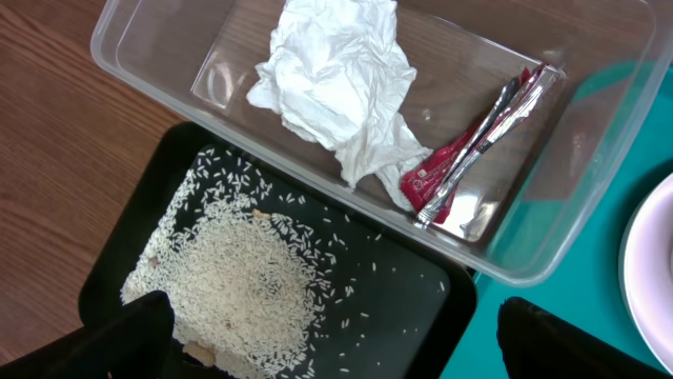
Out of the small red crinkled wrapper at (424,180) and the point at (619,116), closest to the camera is the point at (619,116).
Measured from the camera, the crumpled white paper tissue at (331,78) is 268 millimetres away.
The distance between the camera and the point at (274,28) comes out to 312 millimetres.
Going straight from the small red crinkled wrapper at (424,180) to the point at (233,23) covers 227 millimetres.
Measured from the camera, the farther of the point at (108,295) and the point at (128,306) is the point at (108,295).
